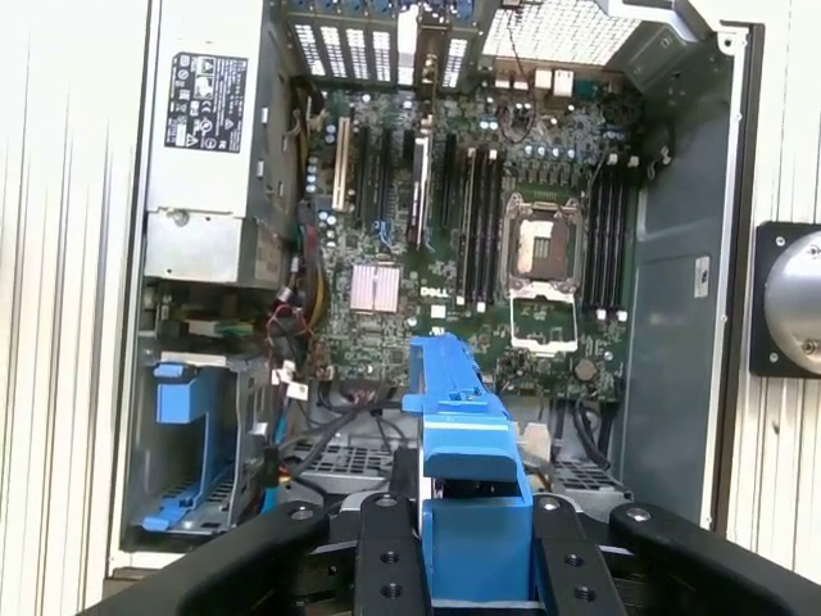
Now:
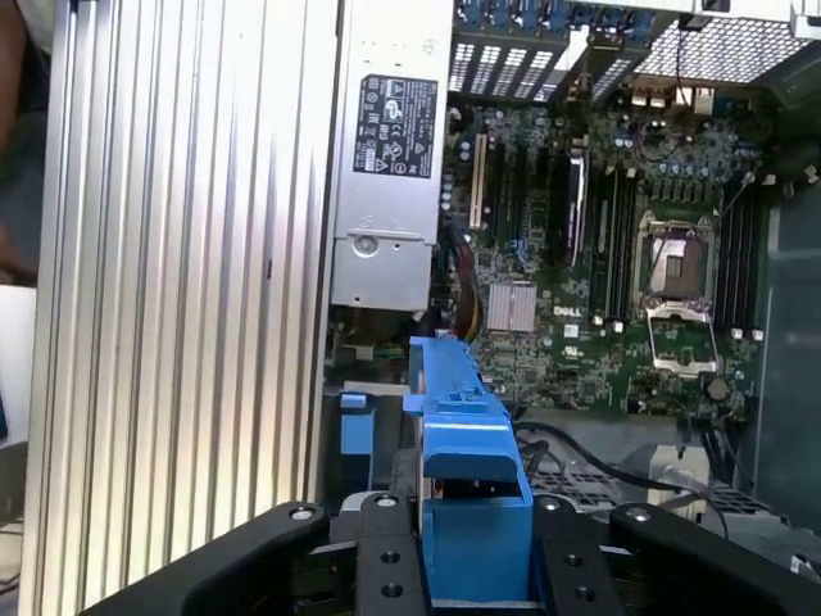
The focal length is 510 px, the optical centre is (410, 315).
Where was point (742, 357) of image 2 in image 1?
[611, 338]
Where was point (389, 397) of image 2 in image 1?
[209, 367]
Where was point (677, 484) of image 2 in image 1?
hidden
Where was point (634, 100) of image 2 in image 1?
[497, 83]
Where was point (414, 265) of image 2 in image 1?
[225, 237]
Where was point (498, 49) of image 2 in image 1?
[335, 30]
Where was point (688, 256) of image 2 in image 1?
[555, 237]
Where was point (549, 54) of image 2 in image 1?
[386, 35]
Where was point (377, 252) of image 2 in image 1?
[189, 225]
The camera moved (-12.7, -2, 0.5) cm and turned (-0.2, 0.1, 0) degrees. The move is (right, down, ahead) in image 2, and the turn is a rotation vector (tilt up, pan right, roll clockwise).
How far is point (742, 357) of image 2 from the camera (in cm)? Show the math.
Same point in image 1: (611, 338)
Lens distortion: small
Corrected for the turn = (611, 338) rotated by (0.2, -0.1, 0) degrees = (610, 336)
Shift in x = 610 − 742 = -132 px
Pixels from centre = 610 − 410 = 200 px
Depth = (focal length × move right − pixels from centre × move ahead) ÷ shift = (510 × (-12.7) − 200 × 0.5) ÷ (-132) = (-6477 − 100) ÷ (-132) = -6577 ÷ (-132) = 49.8 cm
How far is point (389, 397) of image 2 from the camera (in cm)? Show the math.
Same point in image 1: (209, 367)
Lens distortion: small
Corrected for the turn = (209, 367) rotated by (0.2, -0.1, 0) degrees = (208, 365)
Shift in x = 208 − 389 = -181 px
Pixels from centre = 208 − 410 = -202 px
Depth = (focal length × move right − pixels from centre × move ahead) ÷ shift = (510 × (-12.7) − (-202) × 0.5) ÷ (-181) = (-6477 − (-101)) ÷ (-181) = -6376 ÷ (-181) = 35.2 cm
